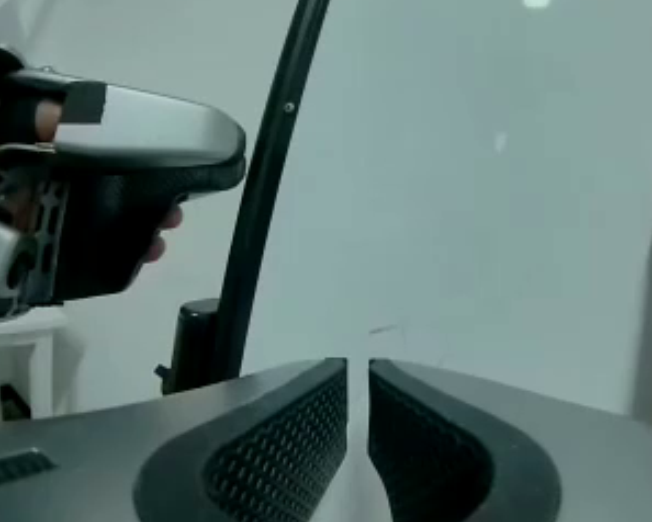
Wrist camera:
(1) Which of these is closer to the viewer: point x=275, y=156 or point x=143, y=284?
Solution: point x=275, y=156
(2) Point x=161, y=345: less than 2000mm from camera? True or false?
Solution: true
(3) ok so point x=185, y=53 and point x=82, y=36, which one is further away from the camera in this shot
Solution: point x=82, y=36
